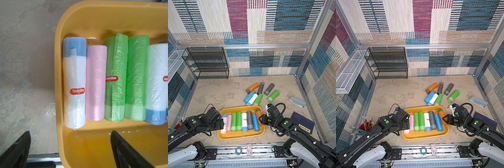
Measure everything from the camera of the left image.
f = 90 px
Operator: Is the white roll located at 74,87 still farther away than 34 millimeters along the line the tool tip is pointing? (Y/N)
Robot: Y
